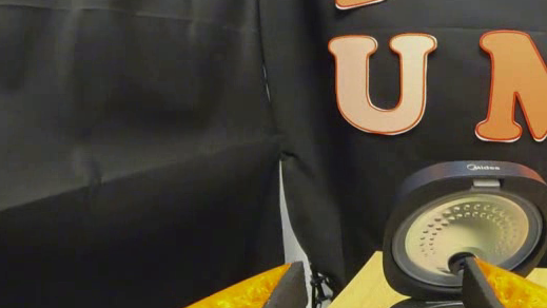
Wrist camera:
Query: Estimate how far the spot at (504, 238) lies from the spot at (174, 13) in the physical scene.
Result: Approx. 88 cm.
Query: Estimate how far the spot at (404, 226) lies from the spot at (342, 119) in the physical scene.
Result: Approx. 64 cm.
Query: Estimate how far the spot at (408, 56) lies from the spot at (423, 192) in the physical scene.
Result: Approx. 59 cm.
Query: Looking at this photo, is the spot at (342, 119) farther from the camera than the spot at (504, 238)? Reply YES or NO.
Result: YES.
